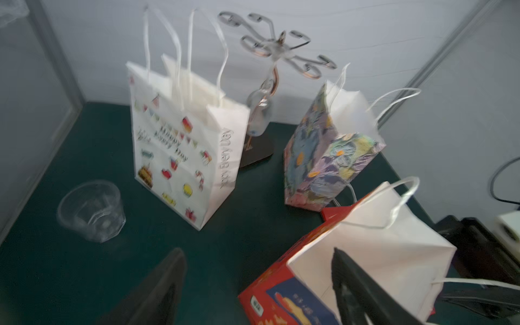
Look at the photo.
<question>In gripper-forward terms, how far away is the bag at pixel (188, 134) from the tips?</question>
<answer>approx. 8.3 inches</answer>
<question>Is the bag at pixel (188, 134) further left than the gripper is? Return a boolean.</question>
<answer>true</answer>
